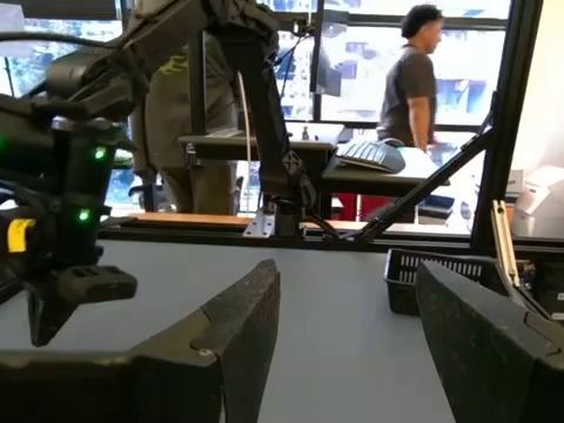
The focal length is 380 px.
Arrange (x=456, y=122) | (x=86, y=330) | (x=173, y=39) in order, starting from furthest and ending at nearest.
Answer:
(x=456, y=122) → (x=86, y=330) → (x=173, y=39)

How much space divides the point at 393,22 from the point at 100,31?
2279mm

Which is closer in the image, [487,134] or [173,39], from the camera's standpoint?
[173,39]

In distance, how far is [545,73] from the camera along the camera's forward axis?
9.154 feet

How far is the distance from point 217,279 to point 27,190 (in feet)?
1.029

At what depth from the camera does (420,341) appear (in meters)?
0.443

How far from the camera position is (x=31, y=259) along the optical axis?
0.331m

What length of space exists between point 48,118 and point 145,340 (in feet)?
0.852

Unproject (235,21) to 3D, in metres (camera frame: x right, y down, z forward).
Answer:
(-0.058, -0.240, 0.486)

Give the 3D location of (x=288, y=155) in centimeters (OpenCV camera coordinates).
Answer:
(1.2, -9.4, 64.4)

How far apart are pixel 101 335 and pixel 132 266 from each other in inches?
7.23

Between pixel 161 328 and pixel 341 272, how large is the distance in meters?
0.287

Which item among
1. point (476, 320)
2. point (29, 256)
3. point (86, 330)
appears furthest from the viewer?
point (86, 330)

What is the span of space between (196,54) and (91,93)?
82.2cm

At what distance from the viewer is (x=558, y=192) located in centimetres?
288.2

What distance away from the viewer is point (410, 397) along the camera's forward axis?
0.358m

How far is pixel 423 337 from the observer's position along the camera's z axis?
0.450 metres

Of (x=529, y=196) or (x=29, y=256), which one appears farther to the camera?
(x=529, y=196)

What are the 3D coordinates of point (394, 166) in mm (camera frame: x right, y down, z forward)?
(329, -132, 1094)

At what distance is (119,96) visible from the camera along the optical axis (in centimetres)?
35.0

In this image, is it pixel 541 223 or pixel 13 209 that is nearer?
pixel 13 209

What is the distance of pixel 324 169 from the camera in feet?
3.596

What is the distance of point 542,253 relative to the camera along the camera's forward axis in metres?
0.666
